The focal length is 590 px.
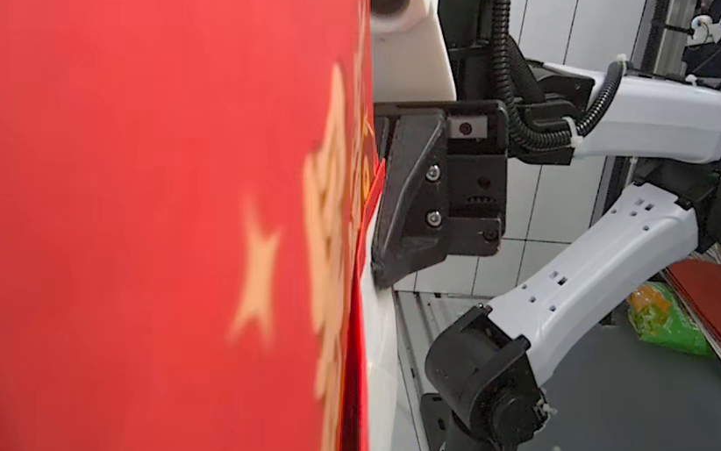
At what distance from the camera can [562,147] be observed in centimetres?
38.8

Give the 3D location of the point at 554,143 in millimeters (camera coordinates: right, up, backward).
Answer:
(124, 50, -379)

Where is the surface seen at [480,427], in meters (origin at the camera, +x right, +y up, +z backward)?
(0.094, -0.148, -0.479)

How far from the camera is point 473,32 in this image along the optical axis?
0.33 meters

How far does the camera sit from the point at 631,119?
1.424 ft

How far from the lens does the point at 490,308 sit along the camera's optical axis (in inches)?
19.98

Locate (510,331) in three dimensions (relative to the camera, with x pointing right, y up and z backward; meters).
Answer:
(0.122, -0.079, -0.487)

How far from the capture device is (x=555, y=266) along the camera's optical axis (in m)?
0.51

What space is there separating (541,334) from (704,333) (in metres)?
0.37

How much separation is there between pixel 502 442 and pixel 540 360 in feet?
0.22

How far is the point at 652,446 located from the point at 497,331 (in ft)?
0.81

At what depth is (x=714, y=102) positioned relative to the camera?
460 mm

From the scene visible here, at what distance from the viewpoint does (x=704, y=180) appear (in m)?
0.49

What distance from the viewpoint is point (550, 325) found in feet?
1.58

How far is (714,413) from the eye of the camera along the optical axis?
660 millimetres
